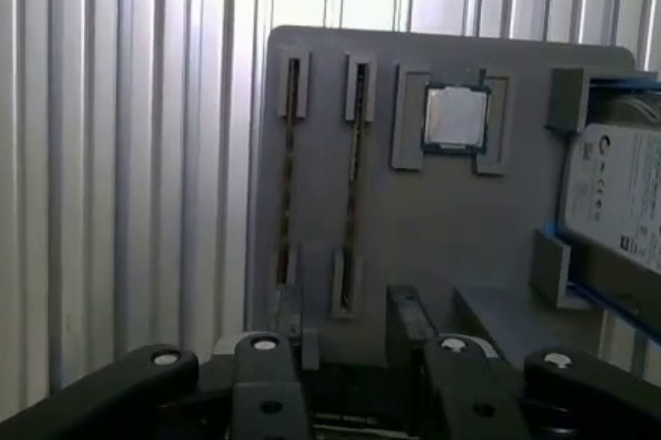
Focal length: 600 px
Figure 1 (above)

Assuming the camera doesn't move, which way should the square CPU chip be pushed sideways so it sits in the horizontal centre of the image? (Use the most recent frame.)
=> left
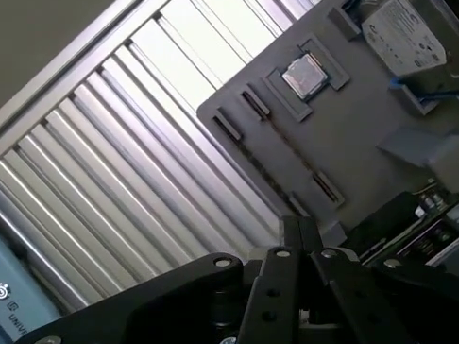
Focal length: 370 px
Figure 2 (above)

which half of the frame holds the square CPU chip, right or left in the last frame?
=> right
